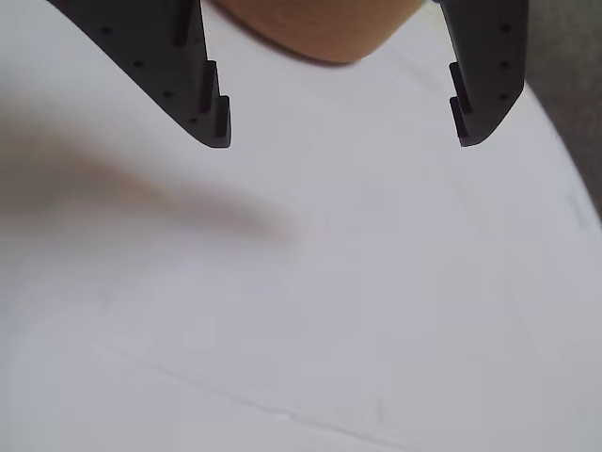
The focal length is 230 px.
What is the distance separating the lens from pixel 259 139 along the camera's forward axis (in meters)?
0.171
